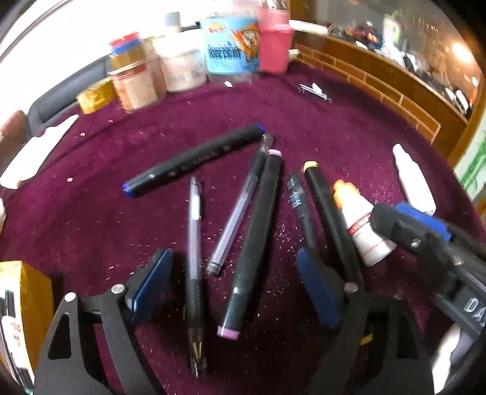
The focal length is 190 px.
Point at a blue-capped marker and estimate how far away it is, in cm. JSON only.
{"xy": [194, 161], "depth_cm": 16.3}
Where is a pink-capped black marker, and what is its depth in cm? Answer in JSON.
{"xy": [258, 237], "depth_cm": 11.5}
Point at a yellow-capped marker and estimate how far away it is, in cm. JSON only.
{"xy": [328, 219], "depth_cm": 11.8}
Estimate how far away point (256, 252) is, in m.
0.110
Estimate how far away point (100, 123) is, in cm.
25.0
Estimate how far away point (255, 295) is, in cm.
10.6
